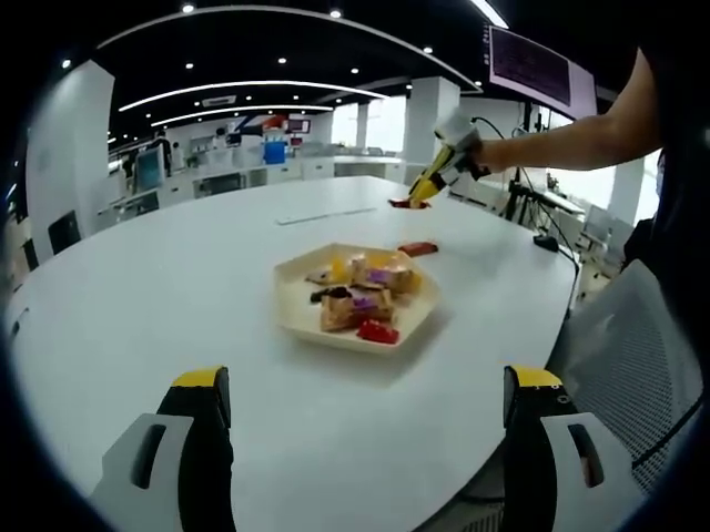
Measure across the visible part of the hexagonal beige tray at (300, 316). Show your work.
Actual size ≈ 20.2 cm
Edge pixels: (276, 289), (433, 307)
Apparent size = sqrt((433 - 276)^2 + (307 - 289)^2) = 158 px
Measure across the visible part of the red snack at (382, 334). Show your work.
Actual size ≈ 4.0 cm
Edge pixels: (360, 327), (397, 339)
Apparent size = sqrt((397 - 360)^2 + (339 - 327)^2) = 39 px
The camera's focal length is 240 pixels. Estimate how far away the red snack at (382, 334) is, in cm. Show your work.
Depth = focal length * actual size / apparent size = 240 * 4.0 / 39 = 24.6 cm
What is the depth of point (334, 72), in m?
3.773
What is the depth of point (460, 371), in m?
0.209
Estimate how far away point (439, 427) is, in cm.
15.7
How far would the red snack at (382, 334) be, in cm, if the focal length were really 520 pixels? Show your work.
Depth = focal length * actual size / apparent size = 520 * 4.0 / 39 = 53.3 cm
